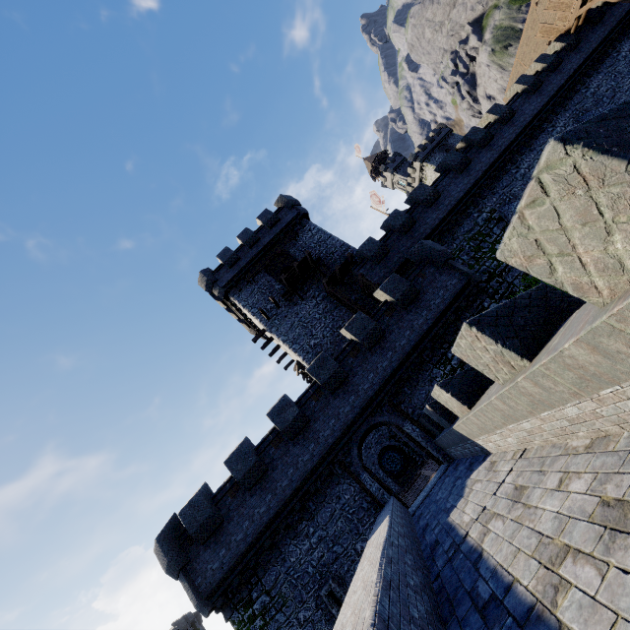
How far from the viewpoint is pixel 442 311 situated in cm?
1662

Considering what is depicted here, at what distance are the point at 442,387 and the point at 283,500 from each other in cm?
1041

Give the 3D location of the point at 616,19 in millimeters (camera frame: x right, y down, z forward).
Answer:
(25936, -25428, 27078)

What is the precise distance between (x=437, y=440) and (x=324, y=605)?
8258 mm

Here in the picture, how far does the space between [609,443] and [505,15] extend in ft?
331

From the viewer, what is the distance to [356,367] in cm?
1644

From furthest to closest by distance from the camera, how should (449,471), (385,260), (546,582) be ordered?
(385,260), (449,471), (546,582)

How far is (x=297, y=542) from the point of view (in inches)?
557

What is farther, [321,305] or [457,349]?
[321,305]

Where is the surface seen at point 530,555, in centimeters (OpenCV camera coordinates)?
(239, 268, 350)

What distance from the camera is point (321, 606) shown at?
42.6 feet

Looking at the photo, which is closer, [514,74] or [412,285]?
[412,285]

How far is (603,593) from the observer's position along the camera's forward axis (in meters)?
2.27

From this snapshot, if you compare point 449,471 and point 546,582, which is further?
point 449,471

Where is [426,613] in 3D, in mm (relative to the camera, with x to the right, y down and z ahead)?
(1379, 3688, 3889)

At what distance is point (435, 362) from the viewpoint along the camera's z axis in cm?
1611

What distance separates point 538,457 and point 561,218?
14.7 feet

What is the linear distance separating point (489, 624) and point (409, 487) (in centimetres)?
2477

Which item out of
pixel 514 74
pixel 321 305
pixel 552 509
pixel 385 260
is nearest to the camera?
pixel 552 509

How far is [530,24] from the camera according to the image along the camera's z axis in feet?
134

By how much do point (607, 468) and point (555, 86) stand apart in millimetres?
34033

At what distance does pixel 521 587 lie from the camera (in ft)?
10.5

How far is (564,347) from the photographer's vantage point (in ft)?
10.1
